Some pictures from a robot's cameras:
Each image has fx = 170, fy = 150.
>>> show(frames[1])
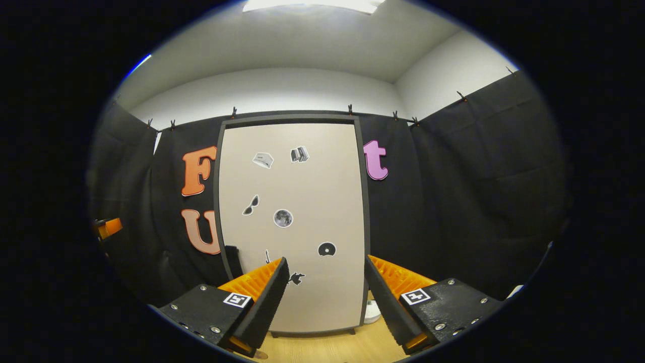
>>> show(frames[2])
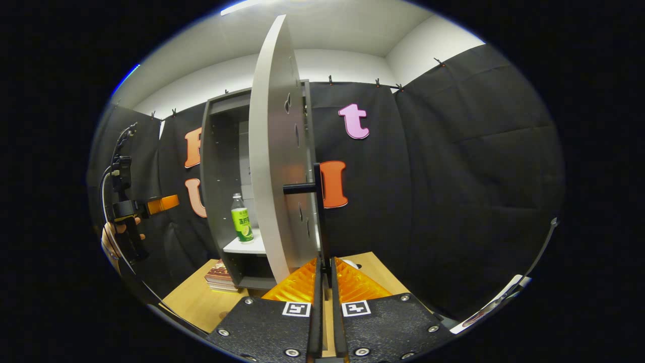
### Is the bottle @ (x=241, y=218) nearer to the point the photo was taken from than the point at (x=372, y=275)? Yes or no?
Yes.

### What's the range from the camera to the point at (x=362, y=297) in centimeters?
6.8 centimetres.

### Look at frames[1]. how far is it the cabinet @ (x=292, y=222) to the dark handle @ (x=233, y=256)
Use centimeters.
20.9 centimetres.

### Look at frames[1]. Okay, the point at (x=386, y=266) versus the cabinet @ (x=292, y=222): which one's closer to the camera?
The point at (x=386, y=266).

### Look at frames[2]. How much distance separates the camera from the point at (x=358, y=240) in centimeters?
110.7 centimetres.

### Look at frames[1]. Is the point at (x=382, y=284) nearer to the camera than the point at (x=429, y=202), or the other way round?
The point at (x=382, y=284).

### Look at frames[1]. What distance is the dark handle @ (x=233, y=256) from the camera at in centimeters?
35.4 centimetres.

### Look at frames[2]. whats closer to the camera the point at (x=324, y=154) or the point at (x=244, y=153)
The point at (x=244, y=153).

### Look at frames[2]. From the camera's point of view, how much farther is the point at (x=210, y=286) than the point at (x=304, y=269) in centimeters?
38.6 centimetres.

